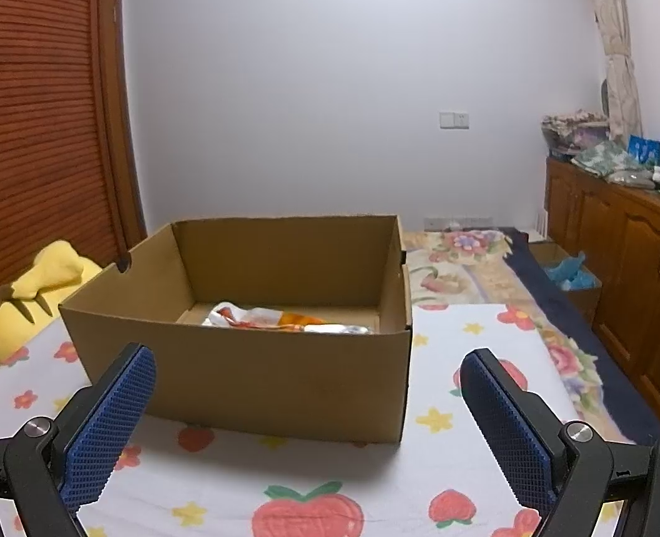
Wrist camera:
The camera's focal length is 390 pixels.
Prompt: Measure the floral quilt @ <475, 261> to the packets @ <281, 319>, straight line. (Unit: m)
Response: 1.02m or so.

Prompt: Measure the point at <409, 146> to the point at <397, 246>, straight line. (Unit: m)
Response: 1.80m or so.

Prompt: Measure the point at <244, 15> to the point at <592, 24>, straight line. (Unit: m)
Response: 2.10m or so.

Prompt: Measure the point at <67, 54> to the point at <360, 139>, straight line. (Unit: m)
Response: 1.54m or so.

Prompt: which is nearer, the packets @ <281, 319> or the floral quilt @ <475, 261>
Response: It looks like the packets is nearer.

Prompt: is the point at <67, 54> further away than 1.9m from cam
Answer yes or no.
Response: no

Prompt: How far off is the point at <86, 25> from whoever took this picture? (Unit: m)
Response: Around 0.94m.

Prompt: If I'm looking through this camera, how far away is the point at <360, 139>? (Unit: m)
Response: Depth: 2.04m.

